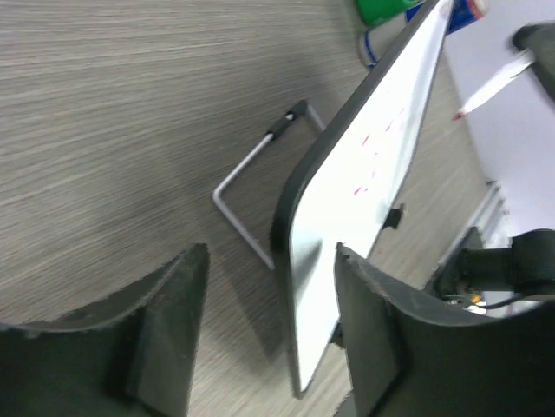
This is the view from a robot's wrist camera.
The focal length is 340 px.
Q: I'm aiming for the marker at 513,69: left or right from here?
A: Right.
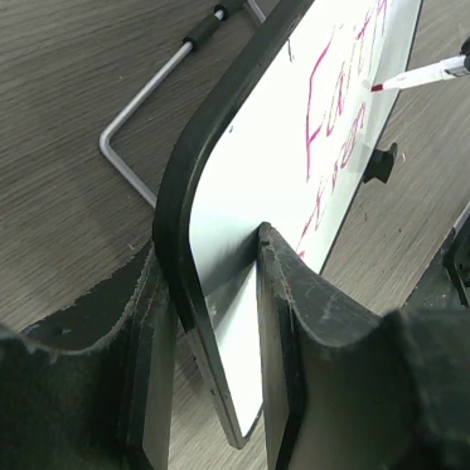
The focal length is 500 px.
Q: I'm aiming for the whiteboard at 274,149: left or right from here?
A: Right.
